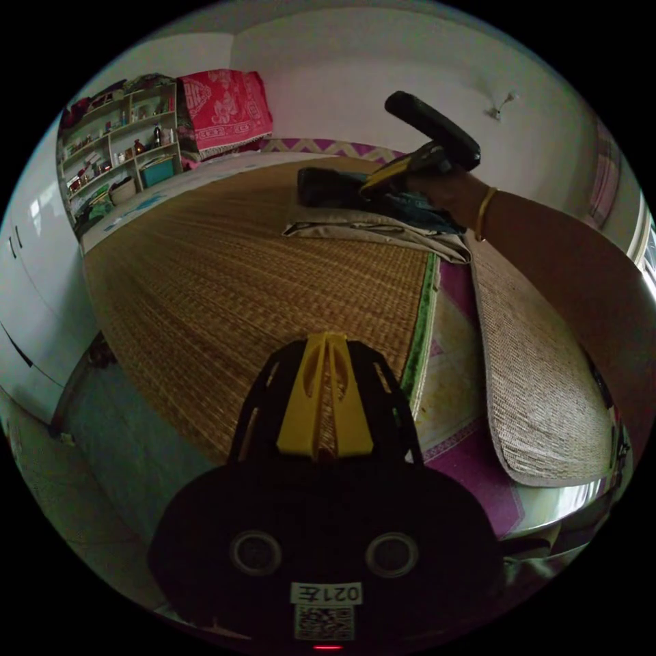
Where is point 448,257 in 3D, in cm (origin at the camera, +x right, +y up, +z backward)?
(28.9, 18.9, -40.7)

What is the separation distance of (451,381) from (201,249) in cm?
52.8

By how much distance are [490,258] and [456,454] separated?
0.626 metres

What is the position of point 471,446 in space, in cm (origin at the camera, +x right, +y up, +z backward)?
(18.2, -14.7, -18.7)

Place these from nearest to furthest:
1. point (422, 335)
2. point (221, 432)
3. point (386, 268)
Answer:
1. point (221, 432)
2. point (422, 335)
3. point (386, 268)

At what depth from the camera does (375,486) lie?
0.145 feet

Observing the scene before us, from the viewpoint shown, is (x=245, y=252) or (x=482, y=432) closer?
(x=482, y=432)

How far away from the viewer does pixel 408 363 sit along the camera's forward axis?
0.750 feet

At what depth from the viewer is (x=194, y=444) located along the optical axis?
15.0 centimetres

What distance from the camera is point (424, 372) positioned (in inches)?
8.86

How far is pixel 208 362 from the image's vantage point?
203 millimetres

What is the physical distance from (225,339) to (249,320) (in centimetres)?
4.1

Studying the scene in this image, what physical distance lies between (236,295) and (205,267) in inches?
4.63

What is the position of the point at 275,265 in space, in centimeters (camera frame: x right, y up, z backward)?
(-10.0, 11.9, -31.3)

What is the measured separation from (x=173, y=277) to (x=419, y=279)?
0.470m

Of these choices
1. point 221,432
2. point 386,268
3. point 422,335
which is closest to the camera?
point 221,432

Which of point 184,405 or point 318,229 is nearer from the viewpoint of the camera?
point 184,405

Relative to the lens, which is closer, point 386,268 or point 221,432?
point 221,432

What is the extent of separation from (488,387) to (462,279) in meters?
0.282

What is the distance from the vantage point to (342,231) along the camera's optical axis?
36.7 centimetres

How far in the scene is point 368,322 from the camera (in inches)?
10.31

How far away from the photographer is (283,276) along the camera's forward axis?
11.72 inches

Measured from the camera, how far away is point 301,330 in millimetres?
242
